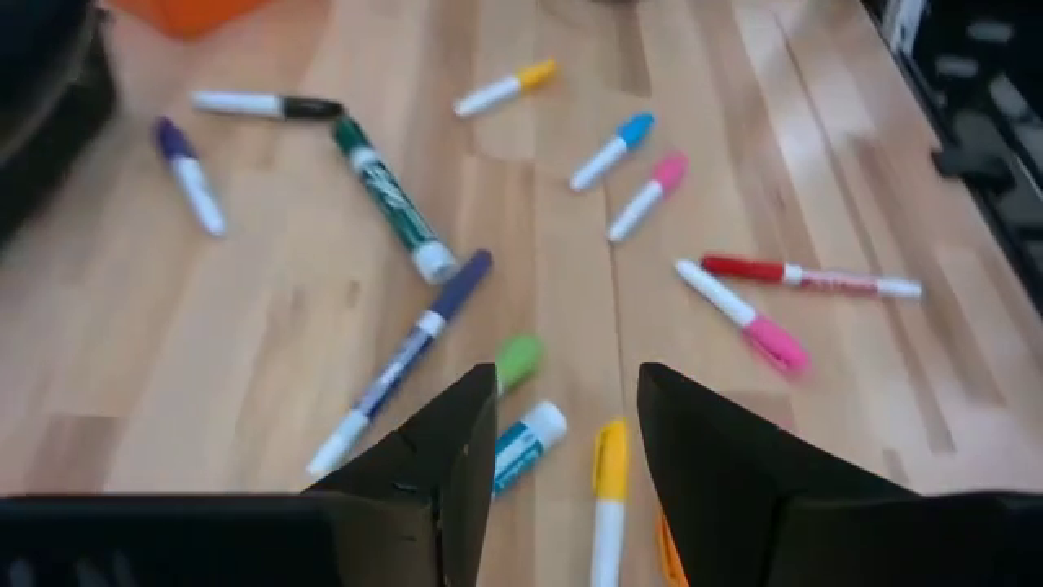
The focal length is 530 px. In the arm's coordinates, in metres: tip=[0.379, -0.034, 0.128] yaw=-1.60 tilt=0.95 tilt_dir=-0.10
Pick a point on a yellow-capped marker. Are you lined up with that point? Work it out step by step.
Yellow-capped marker: pixel (608, 488)
Going straight down, the gripper lands at: (522, 526)
Gap right in the picture ≈ 0.036 m
Gap up in the picture ≈ 0.014 m
Picture right, in the arm's axes = (cos(yaw), sin(yaw)) = (cos(-1.60), sin(-1.60)) = (-0.029, -1.000)
Picture up, in the arm's axes = (-sin(yaw), cos(yaw)) = (1.000, -0.029)
Move = gap right × picture right + gap up × picture up = 0.036 × (-0.029, -1.000) + 0.014 × (1.000, -0.029) = (0.013, -0.036) m
Target = tip + move = (0.379, -0.034) + (0.013, -0.036) = (0.392, -0.070) m
Length of the move = √(0.013² + (-0.036)²) = 0.038 m
Lined up (within 0.02 m)? 0.038 ≥ 0.02, so no
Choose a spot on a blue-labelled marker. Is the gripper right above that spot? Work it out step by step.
Blue-labelled marker: pixel (528, 447)
Going straight down, the gripper lands at: (522, 526)
Gap right in the picture ≈ 0.001 m
Gap up in the picture ≈ 0.028 m
Picture right, in the arm's axes = (cos(yaw), sin(yaw)) = (cos(-1.60), sin(-1.60)) = (-0.029, -1.000)
Picture up, in the arm's axes = (-sin(yaw), cos(yaw)) = (1.000, -0.029)
Move = gap right × picture right + gap up × picture up = 0.001 × (-0.029, -1.000) + 0.028 × (1.000, -0.029) = (0.028, -0.002) m
Target = tip + move = (0.379, -0.034) + (0.028, -0.002) = (0.407, -0.036) m
Length of the move = √(0.028² + (-0.002)²) = 0.028 m
Lined up (within 0.02 m)? 0.028 ≥ 0.02, so no
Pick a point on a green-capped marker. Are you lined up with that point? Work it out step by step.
Green-capped marker: pixel (520, 359)
Going straight down, the gripper lands at: (522, 526)
Gap right in the picture ≈ -0.003 m
Gap up in the picture ≈ 0.070 m
Picture right, in the arm's axes = (cos(yaw), sin(yaw)) = (cos(-1.60), sin(-1.60)) = (-0.029, -1.000)
Picture up, in the arm's axes = (-sin(yaw), cos(yaw)) = (1.000, -0.029)
Move = gap right × picture right + gap up × picture up = -0.003 × (-0.029, -1.000) + 0.070 × (1.000, -0.029) = (0.070, 0.001) m
Target = tip + move = (0.379, -0.034) + (0.070, 0.001) = (0.449, -0.033) m
Length of the move = √(0.070² + 0.001²) = 0.070 m
Lined up (within 0.02 m)? 0.070 ≥ 0.02, so no
